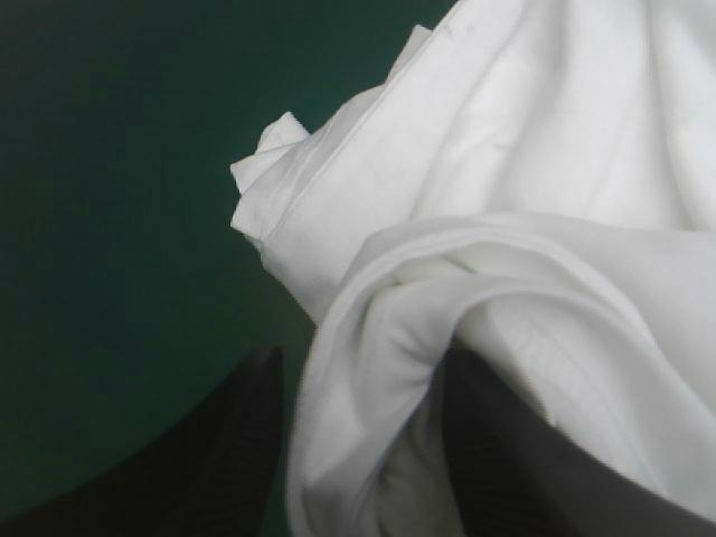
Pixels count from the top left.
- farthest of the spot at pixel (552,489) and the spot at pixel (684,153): The spot at pixel (684,153).
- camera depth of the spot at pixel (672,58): 139 mm.
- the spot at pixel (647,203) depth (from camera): 141 mm.
